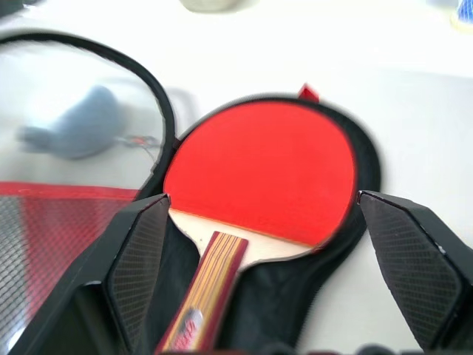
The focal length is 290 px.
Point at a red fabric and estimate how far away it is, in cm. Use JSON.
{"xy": [267, 168], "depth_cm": 23.8}
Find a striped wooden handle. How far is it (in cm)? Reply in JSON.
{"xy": [193, 329], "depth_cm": 15.8}
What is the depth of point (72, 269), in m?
0.065
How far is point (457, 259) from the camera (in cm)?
6.2
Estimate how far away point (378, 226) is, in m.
0.094
